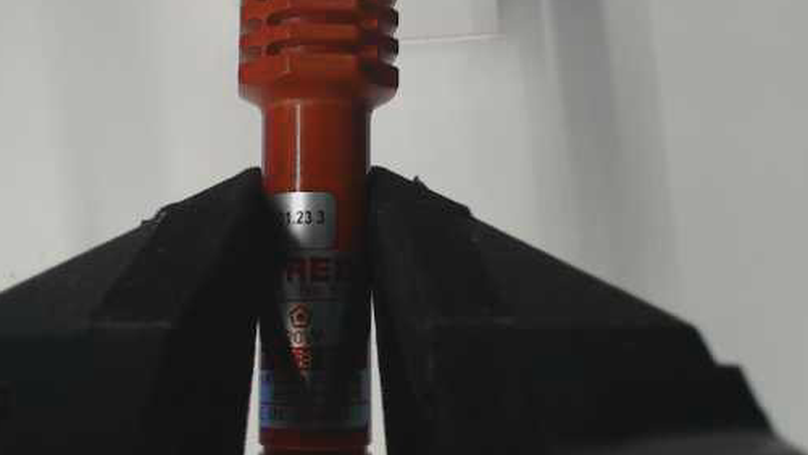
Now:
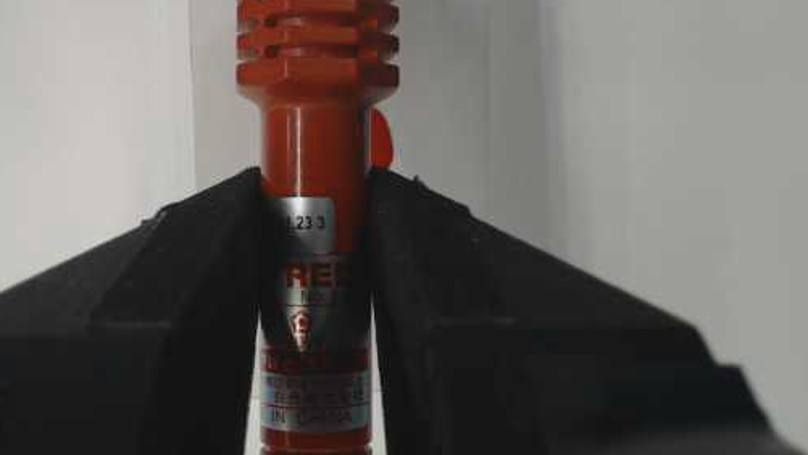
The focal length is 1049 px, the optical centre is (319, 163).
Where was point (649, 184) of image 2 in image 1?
out of view
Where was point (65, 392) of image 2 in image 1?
on the gripper
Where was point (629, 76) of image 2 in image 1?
out of view
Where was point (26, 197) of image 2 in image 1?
out of view
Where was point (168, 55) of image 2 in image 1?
out of view
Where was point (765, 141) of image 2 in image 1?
out of view
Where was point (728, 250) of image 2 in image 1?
out of view
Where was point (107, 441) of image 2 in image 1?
on the gripper
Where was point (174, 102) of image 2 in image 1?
out of view
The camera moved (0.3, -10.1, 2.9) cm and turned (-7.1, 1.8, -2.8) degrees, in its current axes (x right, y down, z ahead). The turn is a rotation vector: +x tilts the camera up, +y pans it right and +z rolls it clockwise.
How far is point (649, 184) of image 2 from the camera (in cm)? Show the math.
In image 1: out of view, so can't triangulate
Depth: about 21.8 cm
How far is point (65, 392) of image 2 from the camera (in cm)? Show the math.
In image 1: it moves with the camera, so can't triangulate
Depth: about 7.5 cm
